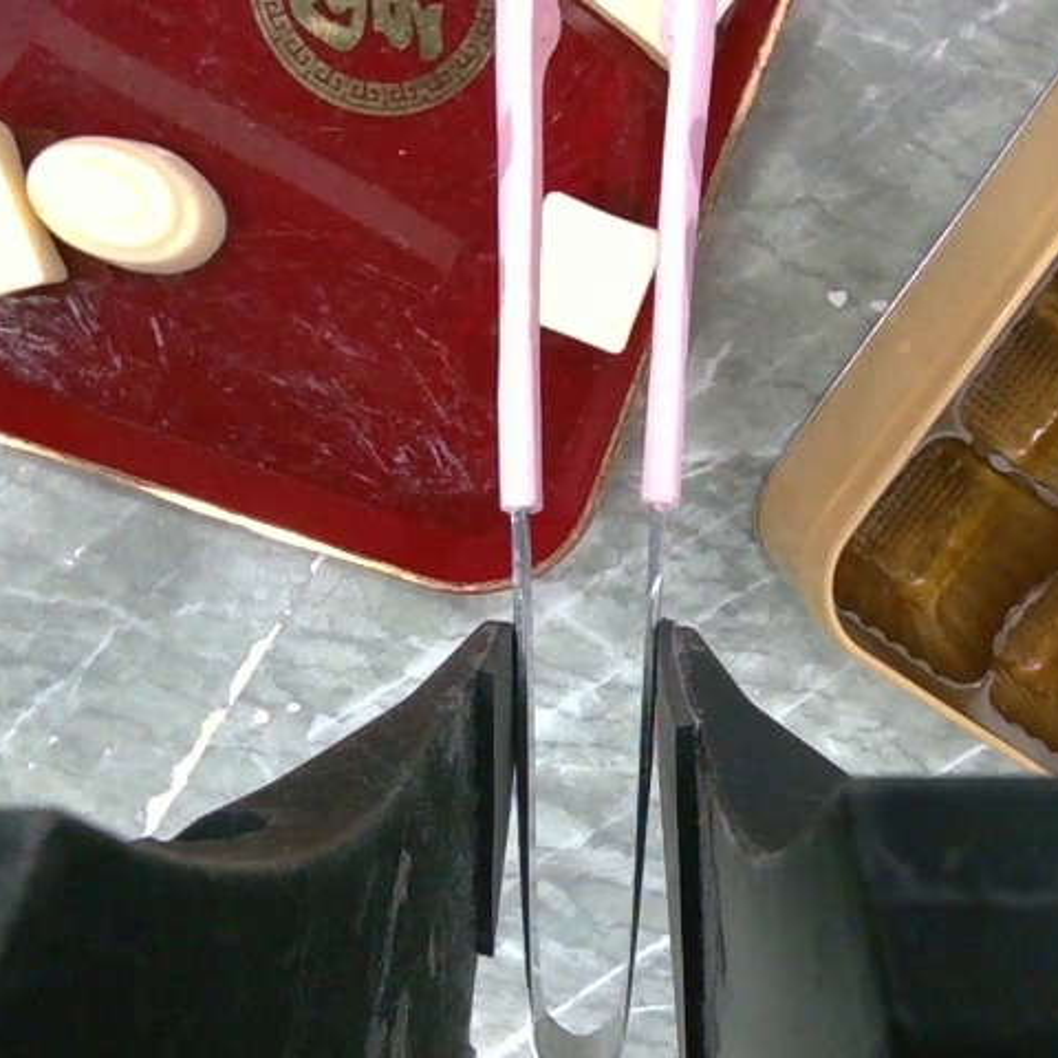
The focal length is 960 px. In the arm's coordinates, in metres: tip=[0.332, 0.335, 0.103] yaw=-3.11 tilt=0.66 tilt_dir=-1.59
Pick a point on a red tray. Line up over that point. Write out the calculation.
Red tray: pixel (270, 384)
Going straight down, the gripper lands at: (592, 525)
Gap right in the image ≈ -0.074 m
Gap up in the image ≈ 0.035 m
Image right, in the arm's axes = (cos(yaw), sin(yaw)) = (cos(-3.11), sin(-3.11)) = (-1.000, -0.032)
Image up, in the arm's axes = (-sin(yaw), cos(yaw)) = (0.032, -1.000)
Move = gap right × image right + gap up × image up = -0.074 × (-1.000, -0.032) + 0.035 × (0.032, -1.000) = (0.075, -0.033) m
Goal = tip + move = (0.332, 0.335) + (0.075, -0.033) = (0.407, 0.302) m
Distance to move = √(0.075² + (-0.033)²) = 0.082 m
Lined up before moving (within 0.02 m)? 0.082 ≥ 0.02, so no
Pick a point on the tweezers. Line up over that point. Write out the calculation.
Tweezers: pixel (523, 175)
Going straight down, the gripper lands at: (592, 525)
Gap right in the image ≈ -0.009 m
Gap up in the image ≈ 0.068 m
Image right, in the arm's axes = (cos(yaw), sin(yaw)) = (cos(-3.11), sin(-3.11)) = (-1.000, -0.032)
Image up, in the arm's axes = (-sin(yaw), cos(yaw)) = (0.032, -1.000)
Move = gap right × image right + gap up × image up = -0.009 × (-1.000, -0.032) + 0.068 × (0.032, -1.000) = (0.011, -0.068) m
Goal = tip + move = (0.332, 0.335) + (0.011, -0.068) = (0.343, 0.267) m
Distance to move = √(0.011² + (-0.068)²) = 0.069 m
Lined up before moving (within 0.02 m)? 0.069 ≥ 0.02, so no
